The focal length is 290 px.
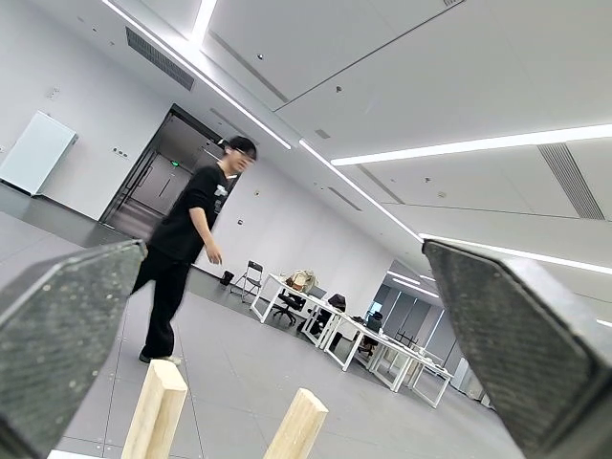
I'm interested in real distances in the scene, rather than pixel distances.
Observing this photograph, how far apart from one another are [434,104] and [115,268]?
2.714 m

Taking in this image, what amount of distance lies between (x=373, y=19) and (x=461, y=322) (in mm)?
2391

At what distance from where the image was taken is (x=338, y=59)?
92.83 inches

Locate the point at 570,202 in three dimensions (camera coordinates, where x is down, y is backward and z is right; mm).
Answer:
(-300, -2509, 2361)

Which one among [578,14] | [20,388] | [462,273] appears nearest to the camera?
[20,388]

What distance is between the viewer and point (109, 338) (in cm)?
7.5

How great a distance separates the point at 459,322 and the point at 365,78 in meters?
2.726

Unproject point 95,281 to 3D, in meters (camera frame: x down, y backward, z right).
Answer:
(0.011, -0.068, -0.048)

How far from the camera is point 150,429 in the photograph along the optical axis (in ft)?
0.489

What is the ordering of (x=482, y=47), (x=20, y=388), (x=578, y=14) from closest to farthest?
(x=20, y=388), (x=578, y=14), (x=482, y=47)

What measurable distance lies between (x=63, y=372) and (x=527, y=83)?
2496 mm

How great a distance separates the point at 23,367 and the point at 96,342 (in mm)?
19

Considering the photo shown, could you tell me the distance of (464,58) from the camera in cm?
186.2

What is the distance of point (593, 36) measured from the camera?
1.403 meters

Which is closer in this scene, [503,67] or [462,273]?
[462,273]

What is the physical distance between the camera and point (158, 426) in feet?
0.492

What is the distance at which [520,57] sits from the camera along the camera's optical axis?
1.691 m

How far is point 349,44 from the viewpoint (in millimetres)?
2177

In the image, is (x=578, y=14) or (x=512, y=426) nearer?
(x=512, y=426)

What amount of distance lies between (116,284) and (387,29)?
7.874 feet

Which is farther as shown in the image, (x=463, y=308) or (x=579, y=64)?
(x=579, y=64)

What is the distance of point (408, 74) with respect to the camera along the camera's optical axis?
216.3 cm

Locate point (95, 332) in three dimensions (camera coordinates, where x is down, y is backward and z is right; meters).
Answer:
(0.022, -0.068, -0.048)
